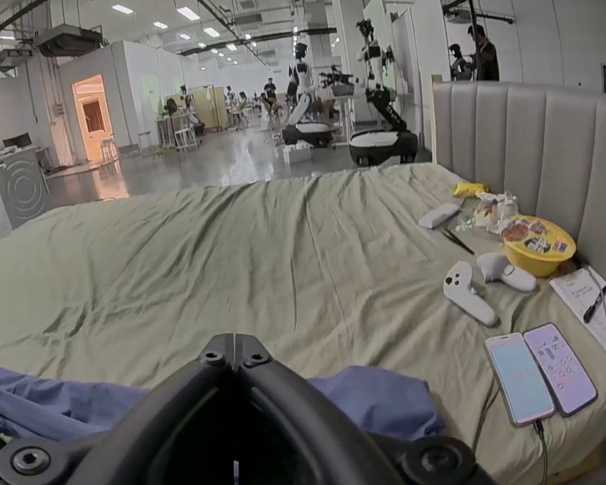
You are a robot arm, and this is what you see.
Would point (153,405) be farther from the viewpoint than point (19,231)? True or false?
False
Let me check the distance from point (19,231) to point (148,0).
7689 millimeters
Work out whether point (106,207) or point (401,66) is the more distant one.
Point (401,66)
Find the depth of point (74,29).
3990 millimeters
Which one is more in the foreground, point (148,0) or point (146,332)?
Point (146,332)
